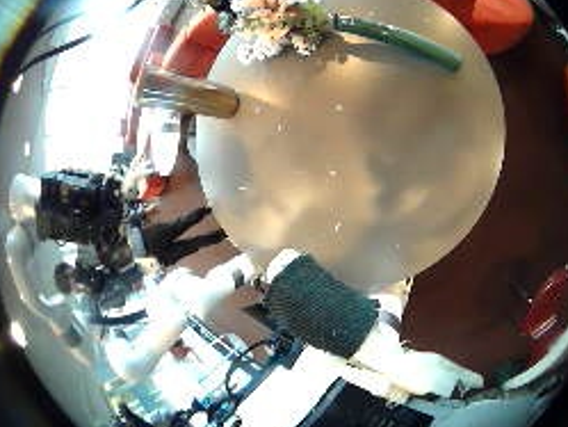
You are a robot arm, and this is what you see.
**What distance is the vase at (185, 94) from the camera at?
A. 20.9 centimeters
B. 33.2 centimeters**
B

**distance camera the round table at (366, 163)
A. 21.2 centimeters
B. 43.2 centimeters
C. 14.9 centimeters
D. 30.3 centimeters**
D

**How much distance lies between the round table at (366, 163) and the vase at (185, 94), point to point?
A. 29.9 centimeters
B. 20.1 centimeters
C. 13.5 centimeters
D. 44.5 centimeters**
D

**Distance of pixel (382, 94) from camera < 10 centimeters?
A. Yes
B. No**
B

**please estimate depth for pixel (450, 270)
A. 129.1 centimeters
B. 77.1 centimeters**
B

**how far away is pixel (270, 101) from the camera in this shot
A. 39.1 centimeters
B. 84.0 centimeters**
A

